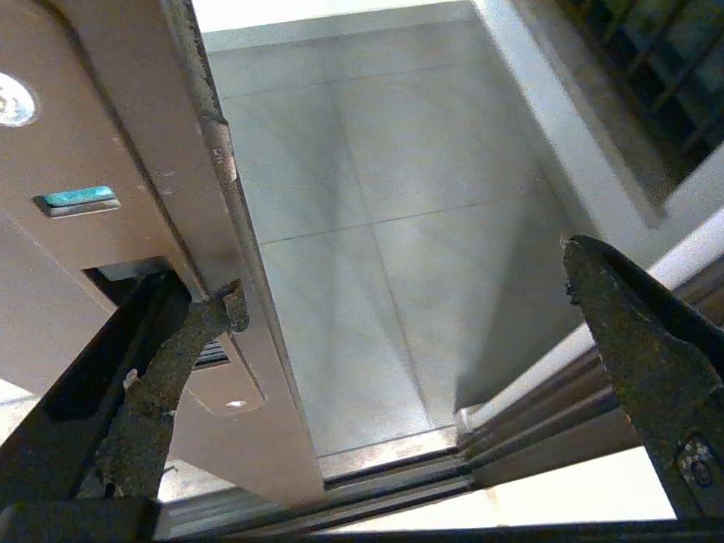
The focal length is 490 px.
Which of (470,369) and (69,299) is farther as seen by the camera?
(470,369)

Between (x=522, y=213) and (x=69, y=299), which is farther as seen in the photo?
(x=522, y=213)

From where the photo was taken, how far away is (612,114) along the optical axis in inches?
44.91

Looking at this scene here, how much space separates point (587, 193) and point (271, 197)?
0.88 m

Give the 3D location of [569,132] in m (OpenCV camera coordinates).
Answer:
(0.559, -0.377, 1.321)

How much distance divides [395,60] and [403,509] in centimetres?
138.0

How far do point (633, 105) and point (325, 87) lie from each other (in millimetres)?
907

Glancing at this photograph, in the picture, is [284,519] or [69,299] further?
[284,519]

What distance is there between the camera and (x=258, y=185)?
142.7 cm

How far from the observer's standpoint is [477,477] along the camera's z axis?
107.2cm

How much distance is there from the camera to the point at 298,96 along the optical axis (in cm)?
157.0

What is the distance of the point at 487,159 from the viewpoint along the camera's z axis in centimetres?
149.6

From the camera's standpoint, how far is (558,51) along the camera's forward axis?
123.1 cm

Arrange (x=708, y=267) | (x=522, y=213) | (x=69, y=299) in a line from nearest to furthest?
1. (x=69, y=299)
2. (x=708, y=267)
3. (x=522, y=213)

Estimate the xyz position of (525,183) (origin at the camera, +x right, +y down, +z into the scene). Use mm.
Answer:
(486, -263, 1461)

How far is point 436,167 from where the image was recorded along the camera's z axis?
1478 mm

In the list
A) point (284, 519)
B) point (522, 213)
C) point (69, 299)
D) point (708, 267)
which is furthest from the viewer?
point (522, 213)

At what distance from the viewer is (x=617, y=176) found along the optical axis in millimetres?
1119

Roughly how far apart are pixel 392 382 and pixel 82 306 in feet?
3.46

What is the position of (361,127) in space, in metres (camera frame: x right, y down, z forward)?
(-0.005, -0.457, 1.533)

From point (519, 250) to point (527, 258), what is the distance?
0.03 meters

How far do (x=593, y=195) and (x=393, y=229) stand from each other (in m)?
0.54

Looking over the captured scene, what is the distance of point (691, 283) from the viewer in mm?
468
